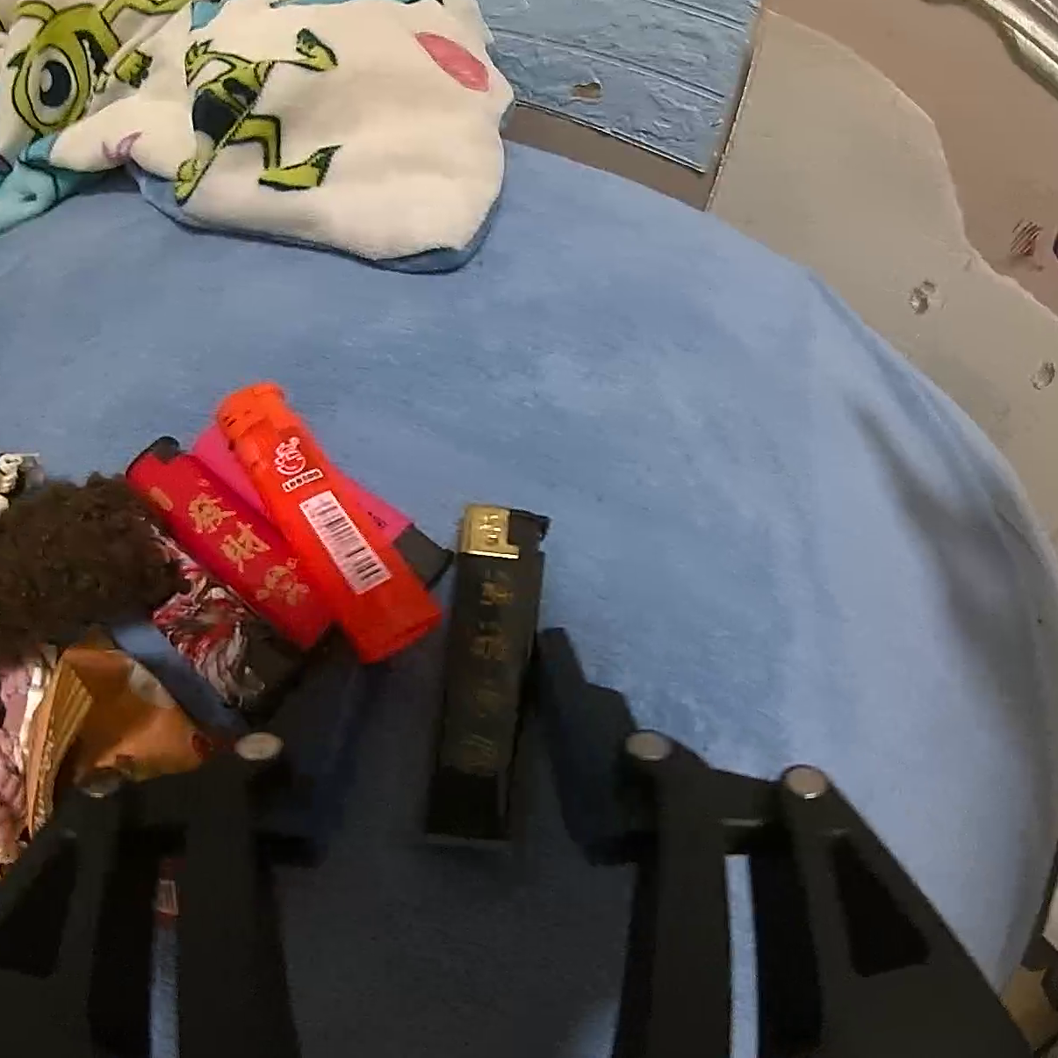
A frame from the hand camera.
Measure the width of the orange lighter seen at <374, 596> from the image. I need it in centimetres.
1.9 cm
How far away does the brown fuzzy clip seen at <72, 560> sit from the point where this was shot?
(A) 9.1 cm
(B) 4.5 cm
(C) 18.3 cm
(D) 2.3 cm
(A) 9.1 cm
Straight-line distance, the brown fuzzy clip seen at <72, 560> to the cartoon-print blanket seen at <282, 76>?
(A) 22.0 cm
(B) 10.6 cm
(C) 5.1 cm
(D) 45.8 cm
(A) 22.0 cm
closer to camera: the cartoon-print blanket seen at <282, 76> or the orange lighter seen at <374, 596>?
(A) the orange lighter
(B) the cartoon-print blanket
(A) the orange lighter
